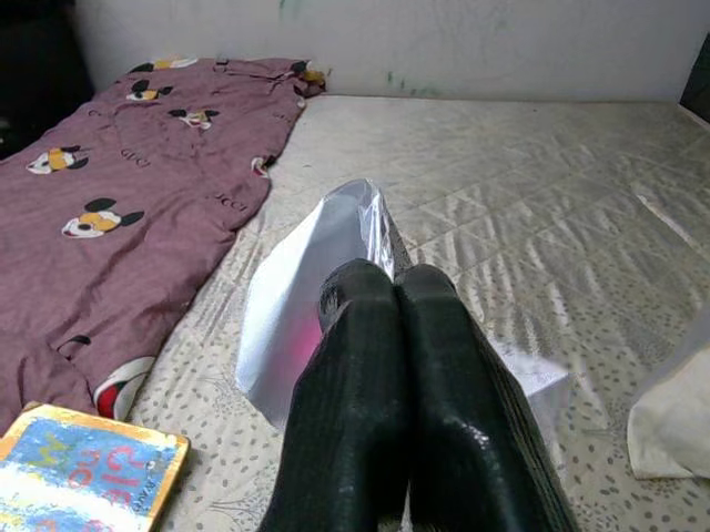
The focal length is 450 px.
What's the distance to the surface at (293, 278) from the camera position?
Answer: Its depth is about 11.7 centimeters.
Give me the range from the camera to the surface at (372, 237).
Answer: 12.4 centimeters, roughly.
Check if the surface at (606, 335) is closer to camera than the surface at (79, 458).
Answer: no
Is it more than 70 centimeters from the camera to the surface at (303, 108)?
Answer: yes
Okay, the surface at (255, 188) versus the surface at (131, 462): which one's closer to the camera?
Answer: I'd say the surface at (131, 462).
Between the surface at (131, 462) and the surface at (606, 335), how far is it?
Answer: About 58.1 centimeters, straight-line.
